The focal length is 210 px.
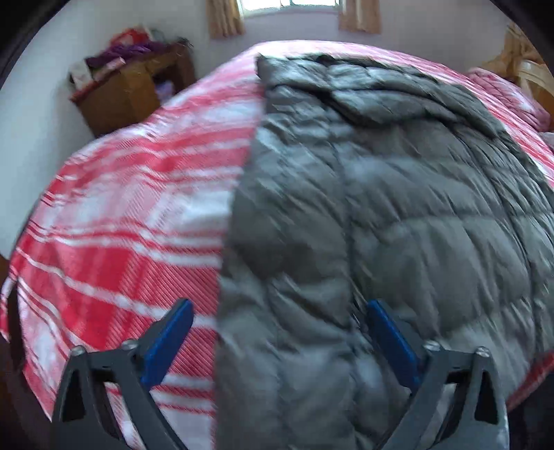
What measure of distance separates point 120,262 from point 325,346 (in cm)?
15.2

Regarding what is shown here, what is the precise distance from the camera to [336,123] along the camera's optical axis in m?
0.17

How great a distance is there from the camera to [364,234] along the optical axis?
121 millimetres

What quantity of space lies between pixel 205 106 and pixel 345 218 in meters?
0.31

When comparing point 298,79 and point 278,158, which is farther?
point 298,79

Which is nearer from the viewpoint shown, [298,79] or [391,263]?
[391,263]

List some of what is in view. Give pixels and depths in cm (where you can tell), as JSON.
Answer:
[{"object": "window", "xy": [291, 5]}, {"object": "wooden desk", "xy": [127, 93], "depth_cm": 91.4}, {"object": "grey quilted puffer jacket", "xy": [398, 207], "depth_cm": 12.6}]

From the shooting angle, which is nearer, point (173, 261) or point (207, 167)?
point (173, 261)

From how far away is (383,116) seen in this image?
0.17 m

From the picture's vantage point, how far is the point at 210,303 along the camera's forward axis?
0.421 feet

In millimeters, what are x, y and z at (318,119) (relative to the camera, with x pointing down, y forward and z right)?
(-109, 172, 36)

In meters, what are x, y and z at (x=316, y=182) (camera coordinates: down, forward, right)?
(-0.035, 0.130, 0.023)

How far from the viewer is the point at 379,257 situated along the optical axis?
0.11 meters

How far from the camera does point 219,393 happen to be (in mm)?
91

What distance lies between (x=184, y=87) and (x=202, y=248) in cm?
226.3

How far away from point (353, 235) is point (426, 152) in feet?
0.41

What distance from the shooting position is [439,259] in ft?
0.35

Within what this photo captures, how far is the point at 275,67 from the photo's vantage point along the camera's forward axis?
233 mm
